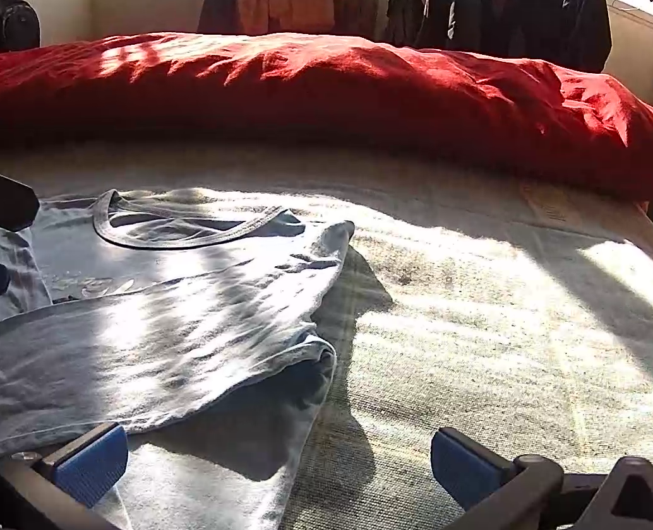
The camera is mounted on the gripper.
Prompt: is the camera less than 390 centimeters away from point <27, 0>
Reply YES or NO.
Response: YES

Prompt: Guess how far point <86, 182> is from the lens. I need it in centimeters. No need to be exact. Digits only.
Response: 52

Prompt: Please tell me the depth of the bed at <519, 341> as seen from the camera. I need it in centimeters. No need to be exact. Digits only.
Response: 31

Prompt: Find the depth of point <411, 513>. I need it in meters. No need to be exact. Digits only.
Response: 0.19

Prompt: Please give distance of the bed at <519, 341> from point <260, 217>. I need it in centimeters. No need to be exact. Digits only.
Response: 24

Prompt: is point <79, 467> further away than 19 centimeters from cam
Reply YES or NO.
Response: NO

